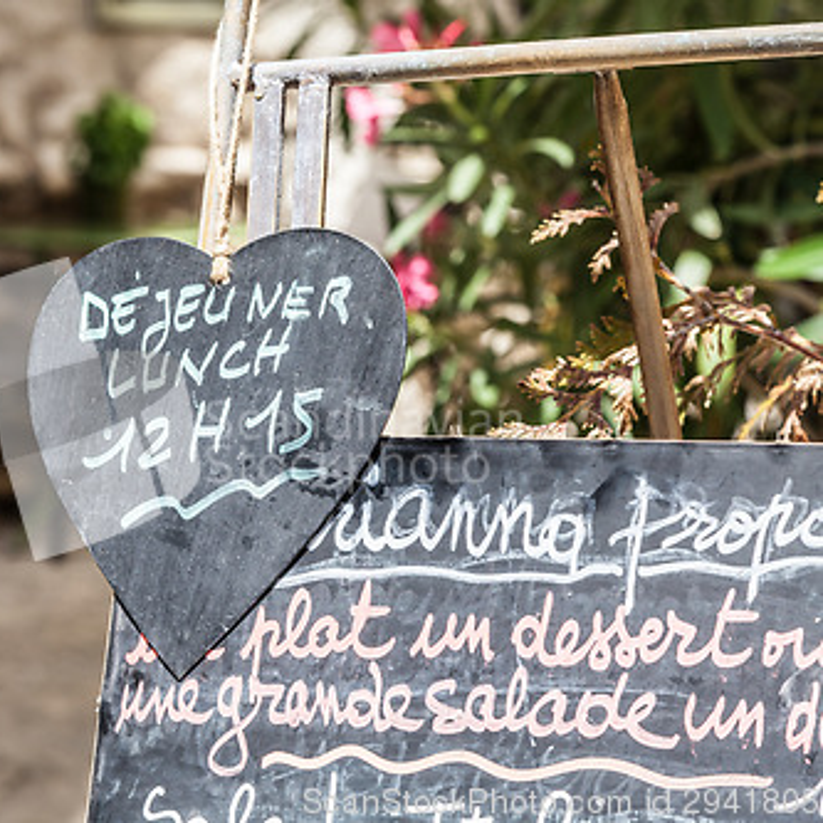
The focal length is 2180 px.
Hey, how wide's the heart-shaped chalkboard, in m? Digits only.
0.19
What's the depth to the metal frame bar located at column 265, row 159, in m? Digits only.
1.21
